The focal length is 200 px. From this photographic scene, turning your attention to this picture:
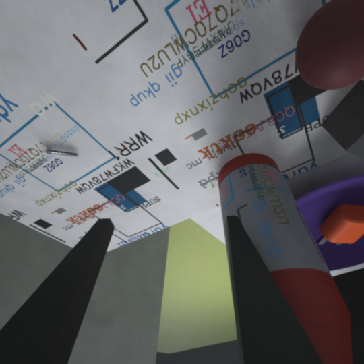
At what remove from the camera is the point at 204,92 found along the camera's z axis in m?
0.13

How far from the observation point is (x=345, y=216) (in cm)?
17.7

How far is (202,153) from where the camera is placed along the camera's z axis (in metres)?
0.17

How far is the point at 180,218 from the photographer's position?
0.22 meters

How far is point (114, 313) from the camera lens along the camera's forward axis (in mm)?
469

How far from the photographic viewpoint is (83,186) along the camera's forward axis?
19.7 centimetres

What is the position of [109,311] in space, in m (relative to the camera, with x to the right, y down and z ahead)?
(-0.151, 0.280, 0.464)

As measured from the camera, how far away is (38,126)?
0.519 feet

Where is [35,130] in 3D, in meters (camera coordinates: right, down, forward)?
(-0.102, -0.037, 0.161)

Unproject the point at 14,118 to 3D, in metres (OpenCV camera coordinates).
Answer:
(-0.113, -0.044, 0.155)

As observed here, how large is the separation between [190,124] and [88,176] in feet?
0.34

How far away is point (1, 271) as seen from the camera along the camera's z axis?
0.38 m

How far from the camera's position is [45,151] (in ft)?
0.57

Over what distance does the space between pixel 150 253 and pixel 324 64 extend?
0.62m

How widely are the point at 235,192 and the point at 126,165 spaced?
9.4 centimetres

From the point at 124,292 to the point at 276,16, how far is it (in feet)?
1.86
